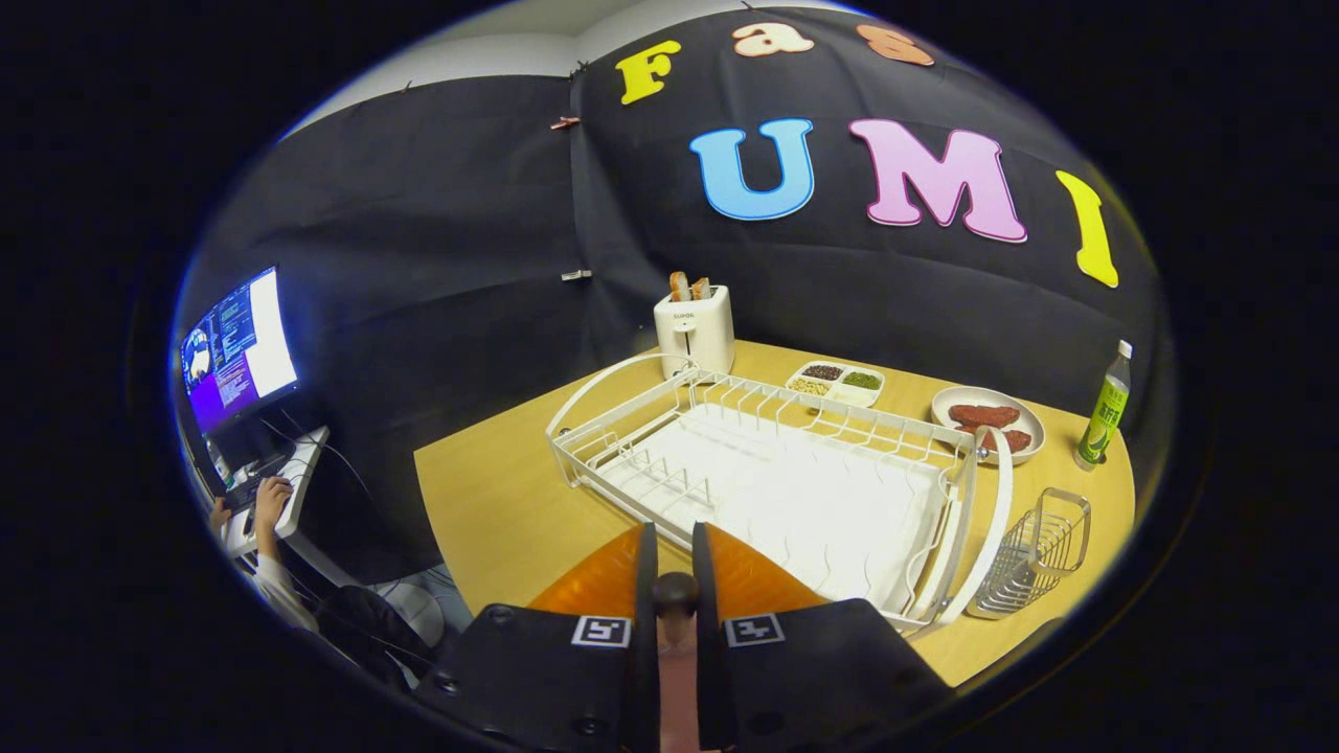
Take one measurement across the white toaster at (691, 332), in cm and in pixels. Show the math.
Physical size ≈ 13.0 cm
Opposite edges: (658, 337), (732, 327)
Size in pixels = √((732 - 658)² + (337 - 327)²) = 75 px
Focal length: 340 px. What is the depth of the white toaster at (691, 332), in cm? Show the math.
Distance from the camera = focal length × physical size / size in pixels = 340 × 13.0 / 75 = 58.9 cm
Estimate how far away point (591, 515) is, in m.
0.333
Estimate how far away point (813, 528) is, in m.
0.274
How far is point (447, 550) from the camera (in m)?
0.271
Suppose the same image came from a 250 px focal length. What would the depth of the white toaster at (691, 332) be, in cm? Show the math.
Distance from the camera = focal length × physical size / size in pixels = 250 × 13.0 / 75 = 43.3 cm
